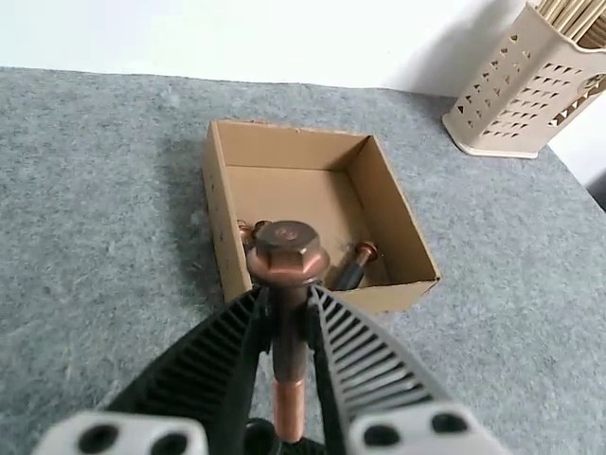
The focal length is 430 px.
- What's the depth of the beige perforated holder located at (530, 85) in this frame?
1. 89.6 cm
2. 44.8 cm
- 2
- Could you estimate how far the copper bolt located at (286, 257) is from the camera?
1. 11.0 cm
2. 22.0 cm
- 1
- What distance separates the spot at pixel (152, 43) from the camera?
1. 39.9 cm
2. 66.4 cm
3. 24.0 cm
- 1
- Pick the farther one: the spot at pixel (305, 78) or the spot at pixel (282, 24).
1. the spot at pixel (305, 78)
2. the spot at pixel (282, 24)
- 1
